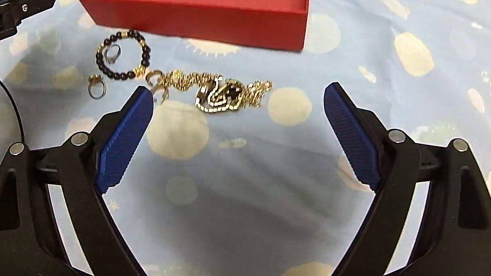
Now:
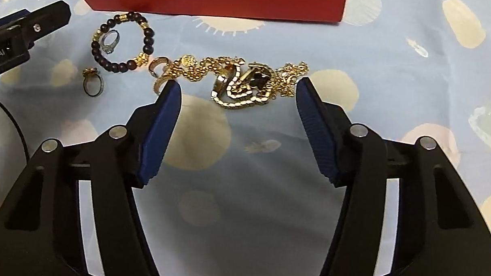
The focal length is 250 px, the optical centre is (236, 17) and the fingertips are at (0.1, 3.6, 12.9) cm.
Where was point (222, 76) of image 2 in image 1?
[204, 88]
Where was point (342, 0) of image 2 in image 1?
[302, 35]
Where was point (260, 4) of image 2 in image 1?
[238, 33]
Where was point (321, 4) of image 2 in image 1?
[286, 37]
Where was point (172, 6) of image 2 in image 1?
[167, 29]
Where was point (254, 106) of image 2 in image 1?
[227, 112]
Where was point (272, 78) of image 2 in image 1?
[243, 92]
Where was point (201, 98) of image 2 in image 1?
[187, 104]
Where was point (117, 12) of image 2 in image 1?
[119, 29]
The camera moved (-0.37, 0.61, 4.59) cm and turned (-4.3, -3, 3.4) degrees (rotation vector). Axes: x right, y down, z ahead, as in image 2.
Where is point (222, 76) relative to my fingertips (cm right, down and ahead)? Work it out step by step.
In image 1: (204, 88)
Lens distortion: small
Corrected for the turn = (204, 88) rotated by (4.3, 3, -3.4) degrees = (221, 69)
Parallax in y = 69 − 76 = -7 px, too small to triangulate
Depth by eye ≈ 16.2 cm
Right of the camera = (x − centre x) × depth / focal length = (222 − 236) × 16.2 / 250 = -0.9 cm
Down from the camera = (y − centre y) × depth / focal length = (76 − 17) × 16.2 / 250 = 3.8 cm
From the fingertips = (right, down, depth) − fingertips = (-0.9, 3.8, 16.2) − (0.1, 3.6, 12.9) = (-1.0, 0.2, 3.3) cm
Between the fingers? no
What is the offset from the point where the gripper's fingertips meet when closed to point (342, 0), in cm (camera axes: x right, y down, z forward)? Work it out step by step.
In image 1: (302, 35)
Lens distortion: too large to triangulate
Depth by eye ≈ 14.7 cm
Right of the camera ≈ 6.6 cm
Down from the camera ≈ -1.1 cm
From the fingertips = (right, down, depth) − fingertips = (6.6, -1.1, 14.7) − (0.1, 3.6, 12.9) = (6.5, -4.7, 1.8) cm
Between the fingers? no
